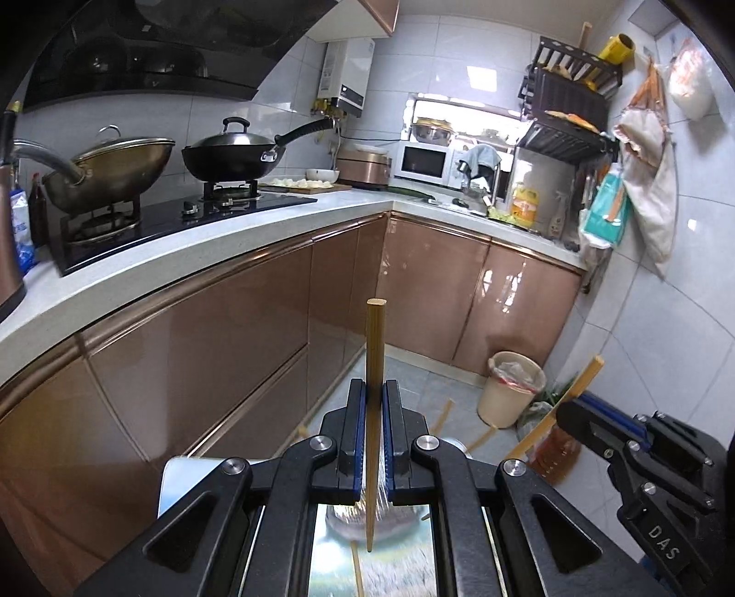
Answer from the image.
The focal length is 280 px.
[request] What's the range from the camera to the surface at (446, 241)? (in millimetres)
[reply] 1127
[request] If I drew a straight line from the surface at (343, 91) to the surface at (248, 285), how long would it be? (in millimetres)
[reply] 1260
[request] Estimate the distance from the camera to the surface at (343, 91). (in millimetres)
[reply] 1129
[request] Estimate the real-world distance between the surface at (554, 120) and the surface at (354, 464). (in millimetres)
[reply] 1224
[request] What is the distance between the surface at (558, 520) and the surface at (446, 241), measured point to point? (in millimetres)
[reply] 1168
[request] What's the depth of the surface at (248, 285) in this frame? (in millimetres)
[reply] 502
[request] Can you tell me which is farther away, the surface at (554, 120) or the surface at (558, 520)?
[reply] surface at (554, 120)
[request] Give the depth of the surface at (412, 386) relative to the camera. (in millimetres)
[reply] 1329
